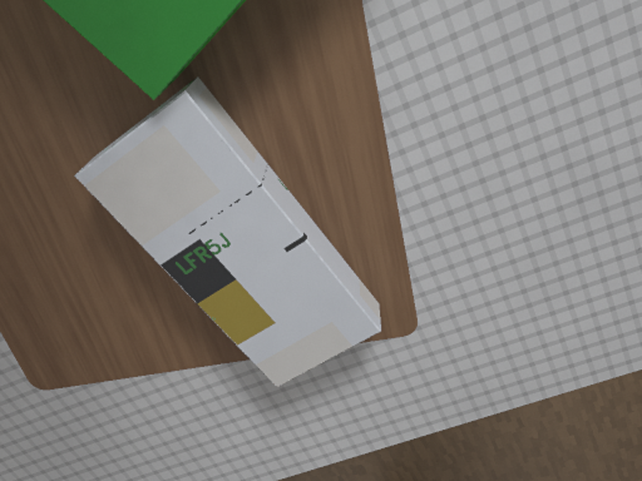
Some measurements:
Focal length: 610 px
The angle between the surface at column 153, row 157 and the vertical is 90°.
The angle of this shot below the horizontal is 62°.
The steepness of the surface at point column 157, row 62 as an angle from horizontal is 0°.
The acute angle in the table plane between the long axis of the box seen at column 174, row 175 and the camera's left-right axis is 54°.
